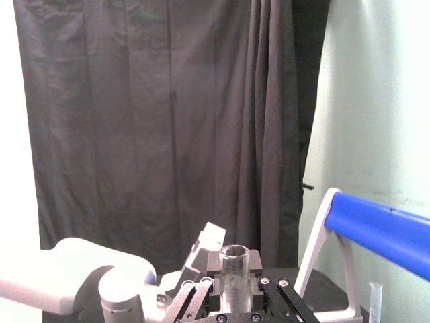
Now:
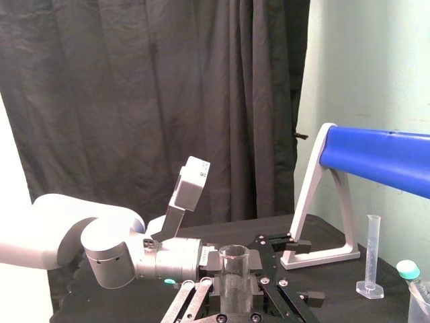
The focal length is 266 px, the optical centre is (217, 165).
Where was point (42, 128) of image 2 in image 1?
[61, 159]
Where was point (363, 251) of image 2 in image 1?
[365, 316]
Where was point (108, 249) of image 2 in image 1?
[123, 302]
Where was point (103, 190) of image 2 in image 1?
[110, 224]
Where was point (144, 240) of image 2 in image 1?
[158, 295]
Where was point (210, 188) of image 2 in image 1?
hidden
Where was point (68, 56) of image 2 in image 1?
[94, 96]
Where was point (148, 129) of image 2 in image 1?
[161, 169]
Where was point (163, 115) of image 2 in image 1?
[176, 157]
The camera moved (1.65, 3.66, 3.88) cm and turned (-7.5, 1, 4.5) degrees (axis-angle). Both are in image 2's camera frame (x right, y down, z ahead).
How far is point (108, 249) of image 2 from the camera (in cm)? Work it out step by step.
Same point in image 1: (123, 302)
Lens distortion: small
Corrected for the turn = (123, 302) rotated by (7.5, -1, -4.5) degrees = (132, 268)
Shift in x = 132 - 108 = 24 px
Pixels from centre = 132 - 217 = -85 px
Depth = (focal length * move right - pixels from centre * move ahead) / shift = (266 * 1.65 - (-85) * 3.88) / 24 = (438.9 - (-329.8)) / 24 = 768.7 / 24 = 32.0 cm
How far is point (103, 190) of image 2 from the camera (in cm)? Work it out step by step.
Same point in image 1: (110, 224)
Lens distortion: small
Corrected for the turn = (110, 224) rotated by (7.5, -1, -4.5) degrees = (111, 197)
Shift in x = 111 - 103 = 8 px, too small to triangulate
Depth ≈ 120.6 cm
